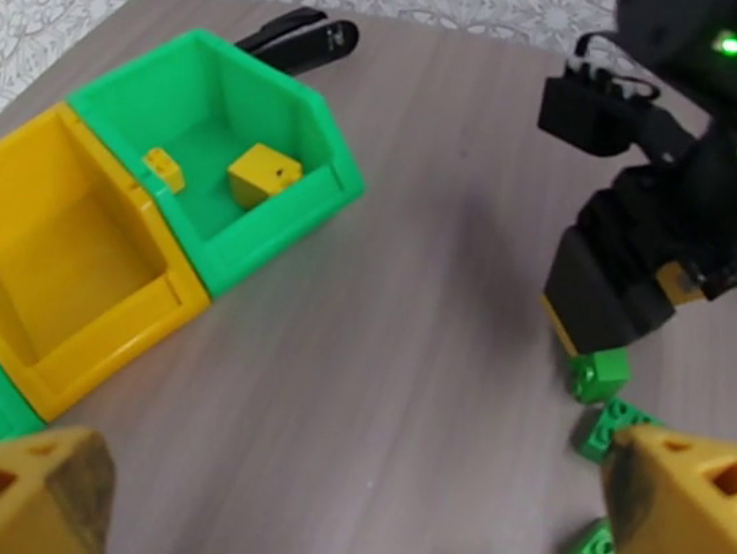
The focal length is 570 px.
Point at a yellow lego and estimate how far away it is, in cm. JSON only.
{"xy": [261, 173], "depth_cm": 36.1}
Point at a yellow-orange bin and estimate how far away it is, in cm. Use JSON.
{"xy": [74, 273], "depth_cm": 34.9}
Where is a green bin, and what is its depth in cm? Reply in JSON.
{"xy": [197, 99], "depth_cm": 43.6}
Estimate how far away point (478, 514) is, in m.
0.24
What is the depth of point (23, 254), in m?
0.36
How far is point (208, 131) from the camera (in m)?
0.44
